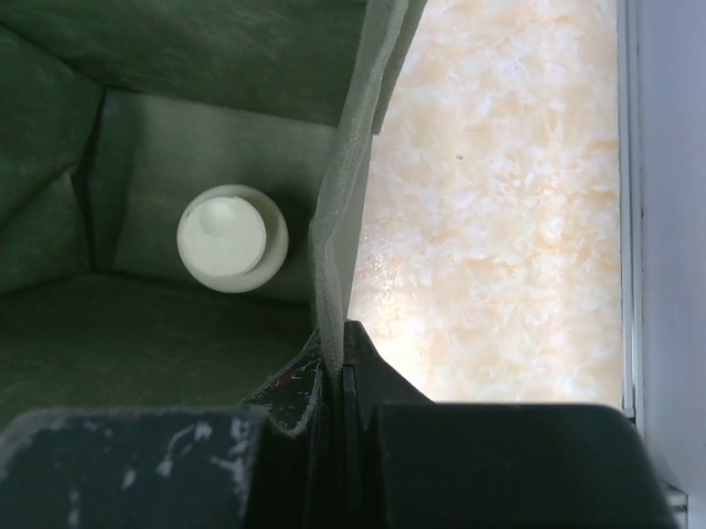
1. depth from camera for pixel 525,82
No need to be exact.
419 mm, roughly.
2. Can you estimate how far pixel 302,320 is from pixel 244,179? No need to be exact.
About 131 mm apart.
3. Where along the depth axis is pixel 11,180, counting from the camera? No need to be exact.
Pixel 11,180 sits about 276 mm away.
4. Give the depth of pixel 244,179 relative to the camera. No need to be exact.
The depth is 369 mm.
5. Estimate the distance between the camera and pixel 683,282. No need to be exact.
438 mm or so.
